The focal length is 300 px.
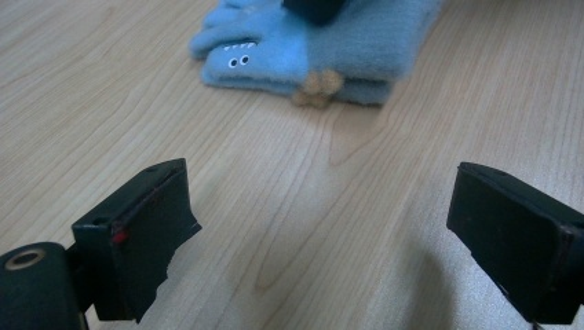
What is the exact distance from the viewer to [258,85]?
0.521 ft

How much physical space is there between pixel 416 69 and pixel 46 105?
21.9 cm

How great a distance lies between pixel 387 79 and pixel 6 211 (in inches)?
7.40

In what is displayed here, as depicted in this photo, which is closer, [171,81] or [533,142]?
[533,142]

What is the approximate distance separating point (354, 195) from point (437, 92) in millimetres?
70

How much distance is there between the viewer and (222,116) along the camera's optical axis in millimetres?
157

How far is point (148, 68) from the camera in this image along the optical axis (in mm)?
188

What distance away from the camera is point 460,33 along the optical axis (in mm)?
166

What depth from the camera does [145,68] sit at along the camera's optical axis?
0.618 ft

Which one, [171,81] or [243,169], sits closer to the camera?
[243,169]

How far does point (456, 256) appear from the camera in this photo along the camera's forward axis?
0.10 metres

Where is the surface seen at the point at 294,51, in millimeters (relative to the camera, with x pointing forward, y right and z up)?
(146, 1, 56)

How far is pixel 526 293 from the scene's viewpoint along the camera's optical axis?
6.7 cm

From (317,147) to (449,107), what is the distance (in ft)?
0.21

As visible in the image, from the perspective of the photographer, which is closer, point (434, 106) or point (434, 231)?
point (434, 231)

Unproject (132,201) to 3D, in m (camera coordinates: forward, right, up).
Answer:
(0.065, -0.035, -0.008)

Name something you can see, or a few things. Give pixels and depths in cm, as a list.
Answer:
- light blue fuzzy glove [331,47]: 13.5 cm

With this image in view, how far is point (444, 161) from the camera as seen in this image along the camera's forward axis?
0.12m
